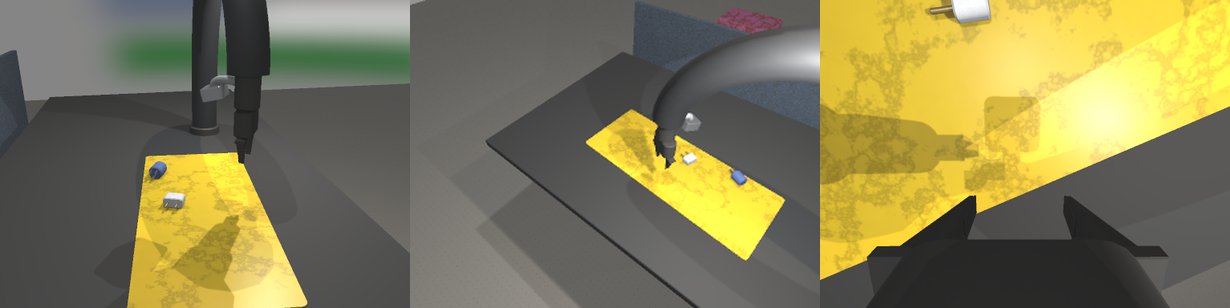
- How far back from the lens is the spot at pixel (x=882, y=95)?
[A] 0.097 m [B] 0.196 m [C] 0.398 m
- B
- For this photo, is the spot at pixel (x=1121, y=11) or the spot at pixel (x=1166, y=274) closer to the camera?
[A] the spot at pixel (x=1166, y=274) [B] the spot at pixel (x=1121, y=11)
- B
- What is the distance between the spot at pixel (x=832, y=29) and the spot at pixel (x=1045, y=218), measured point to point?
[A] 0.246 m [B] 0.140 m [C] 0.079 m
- A
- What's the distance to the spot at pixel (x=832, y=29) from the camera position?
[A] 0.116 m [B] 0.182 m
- B
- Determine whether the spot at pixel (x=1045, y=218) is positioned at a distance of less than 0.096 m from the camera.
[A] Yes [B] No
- B
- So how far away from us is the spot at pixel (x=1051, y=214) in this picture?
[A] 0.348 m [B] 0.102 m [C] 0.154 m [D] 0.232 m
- D
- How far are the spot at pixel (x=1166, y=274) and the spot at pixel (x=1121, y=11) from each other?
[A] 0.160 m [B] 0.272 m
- B
